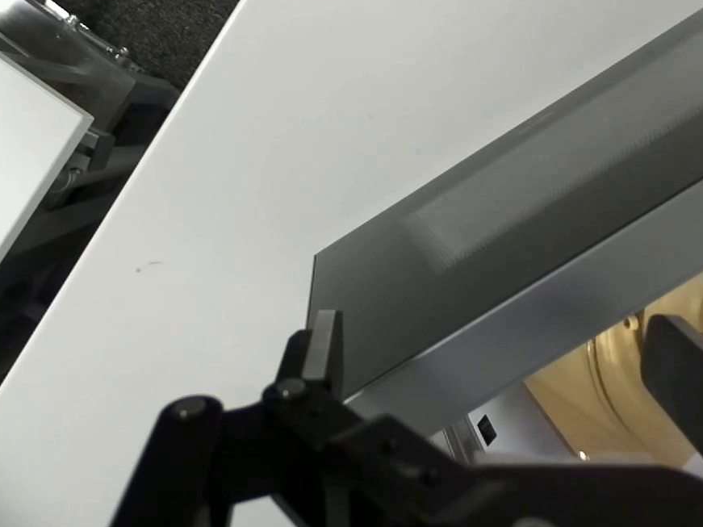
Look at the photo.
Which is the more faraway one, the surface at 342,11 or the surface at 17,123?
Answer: the surface at 17,123
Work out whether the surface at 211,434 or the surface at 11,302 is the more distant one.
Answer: the surface at 11,302
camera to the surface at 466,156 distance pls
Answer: approximately 16.1in
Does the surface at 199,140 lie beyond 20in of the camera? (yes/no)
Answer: no
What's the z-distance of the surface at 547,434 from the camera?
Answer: approximately 12.3in
